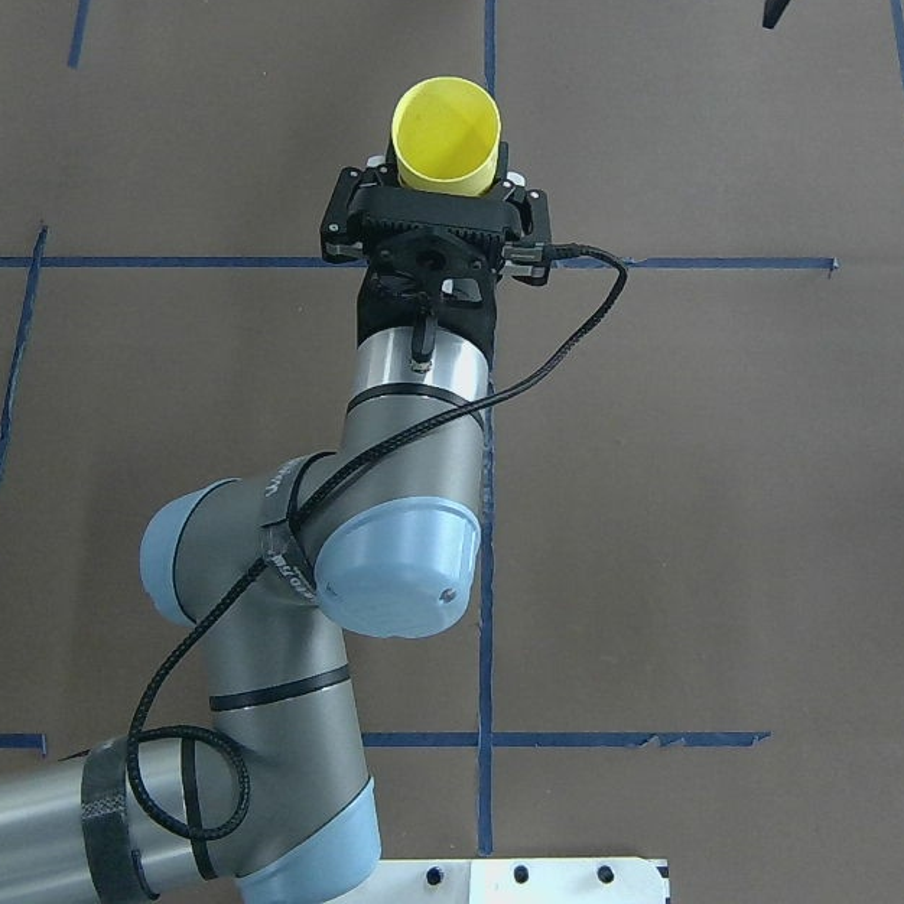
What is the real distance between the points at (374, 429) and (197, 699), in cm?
38.7
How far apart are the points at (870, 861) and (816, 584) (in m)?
0.200
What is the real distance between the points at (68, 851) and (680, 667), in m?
0.450
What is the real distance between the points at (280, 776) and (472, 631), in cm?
28.7
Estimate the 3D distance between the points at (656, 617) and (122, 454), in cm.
45.3
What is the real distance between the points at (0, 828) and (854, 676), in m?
0.585
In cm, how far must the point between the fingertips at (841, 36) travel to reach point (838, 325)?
33.3
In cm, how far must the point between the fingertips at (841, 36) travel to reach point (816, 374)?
33.4
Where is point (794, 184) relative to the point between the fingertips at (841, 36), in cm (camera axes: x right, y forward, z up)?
6.4, 32.8, -2.3
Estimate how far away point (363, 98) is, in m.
0.961
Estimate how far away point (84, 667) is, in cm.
76.9
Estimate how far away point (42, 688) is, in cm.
76.4
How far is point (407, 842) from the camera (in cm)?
73.3
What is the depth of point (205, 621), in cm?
52.9
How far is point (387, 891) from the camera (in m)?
0.706
